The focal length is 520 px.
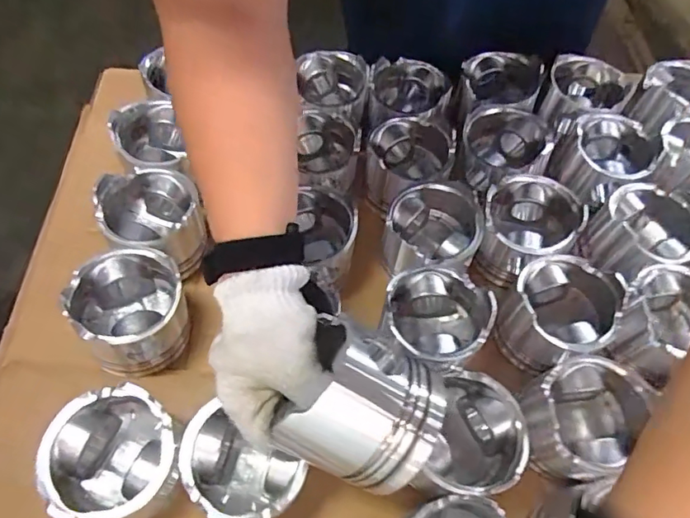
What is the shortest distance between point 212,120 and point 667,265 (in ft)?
1.377

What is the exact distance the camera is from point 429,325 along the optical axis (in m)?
0.497

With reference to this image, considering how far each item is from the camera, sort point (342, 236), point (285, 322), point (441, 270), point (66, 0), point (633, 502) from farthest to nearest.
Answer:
1. point (66, 0)
2. point (342, 236)
3. point (441, 270)
4. point (285, 322)
5. point (633, 502)

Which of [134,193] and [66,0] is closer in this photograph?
[134,193]

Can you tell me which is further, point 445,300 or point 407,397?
point 445,300

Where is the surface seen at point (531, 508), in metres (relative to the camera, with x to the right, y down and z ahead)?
(0.156, 0.208, 0.434)

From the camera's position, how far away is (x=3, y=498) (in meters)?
0.444

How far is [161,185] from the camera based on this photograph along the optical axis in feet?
1.661

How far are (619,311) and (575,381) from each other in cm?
7.7

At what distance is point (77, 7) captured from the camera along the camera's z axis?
171.7cm

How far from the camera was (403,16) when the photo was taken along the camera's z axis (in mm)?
624

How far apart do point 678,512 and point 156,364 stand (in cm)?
40.5

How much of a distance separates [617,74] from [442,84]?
7.95 inches

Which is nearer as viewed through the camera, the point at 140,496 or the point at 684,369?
the point at 684,369

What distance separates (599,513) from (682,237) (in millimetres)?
361

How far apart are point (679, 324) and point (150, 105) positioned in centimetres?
57.5

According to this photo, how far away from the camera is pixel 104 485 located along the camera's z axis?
408mm

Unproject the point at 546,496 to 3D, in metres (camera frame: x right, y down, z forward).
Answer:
(0.166, 0.196, 0.429)

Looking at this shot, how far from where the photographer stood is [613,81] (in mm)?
611

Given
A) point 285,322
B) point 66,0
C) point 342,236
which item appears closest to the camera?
point 285,322

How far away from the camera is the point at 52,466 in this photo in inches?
14.73

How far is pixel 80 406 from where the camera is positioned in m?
0.392

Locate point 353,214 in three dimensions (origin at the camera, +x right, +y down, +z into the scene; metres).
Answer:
(0.008, -0.042, 0.487)
